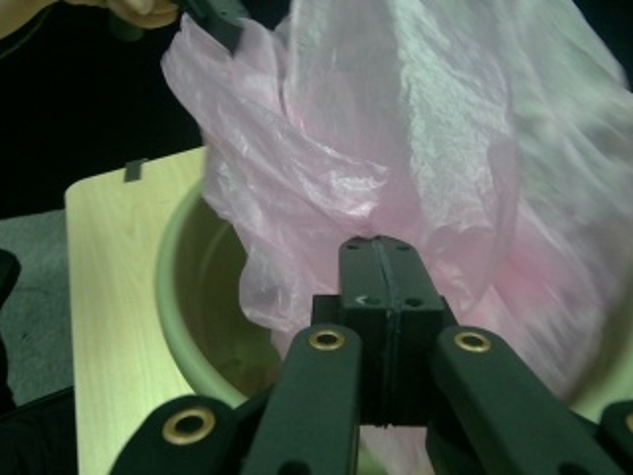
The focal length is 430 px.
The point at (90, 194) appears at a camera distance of 56.0 cm.
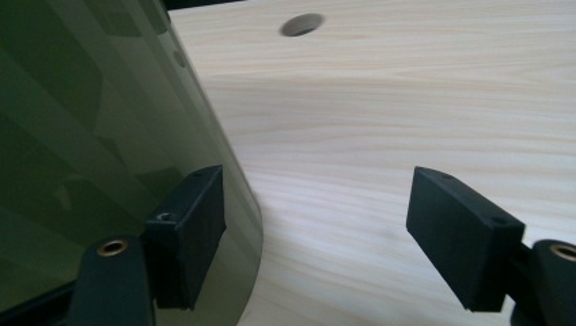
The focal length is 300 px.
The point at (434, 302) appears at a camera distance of 12.5 cm.
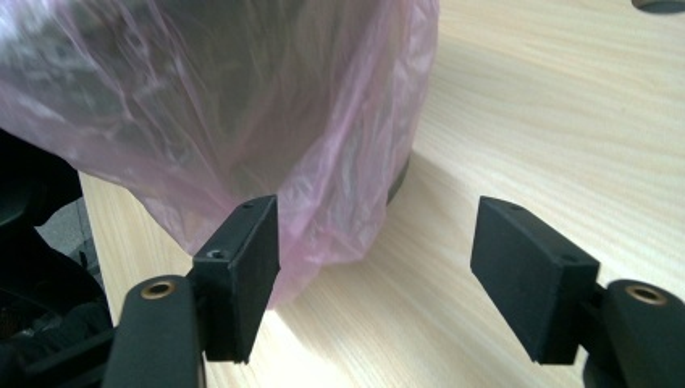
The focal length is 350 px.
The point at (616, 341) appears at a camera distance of 5.7 cm.
